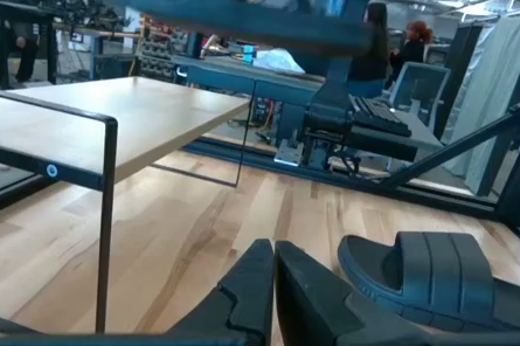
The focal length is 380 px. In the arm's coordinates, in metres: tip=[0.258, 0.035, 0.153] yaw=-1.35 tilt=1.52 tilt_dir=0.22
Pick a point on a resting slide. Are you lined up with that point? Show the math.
Resting slide: pixel (423, 281)
Going straight down, the gripper lands: below the image
Offset right in the image ≈ 0.203 m
Offset up in the image ≈ 0.227 m
Image right, in the arm's axes = (cos(yaw), sin(yaw)) = (cos(-1.35), sin(-1.35)) = (0.219, -0.976)
Image up, in the arm's axes = (-sin(yaw), cos(yaw)) = (0.976, 0.219)
Move = offset right × image right + offset up × image up = 0.203 × (0.219, -0.976) + 0.227 × (0.976, 0.219) = (0.266, -0.148) m
New position = tip + move = (0.258, 0.035) + (0.266, -0.148) = (0.524, -0.113) m
Distance to move = √(0.266² + (-0.148)²) = 0.304 m
Lined up (within 0.02 m)? 0.304 ≥ 0.02, so no
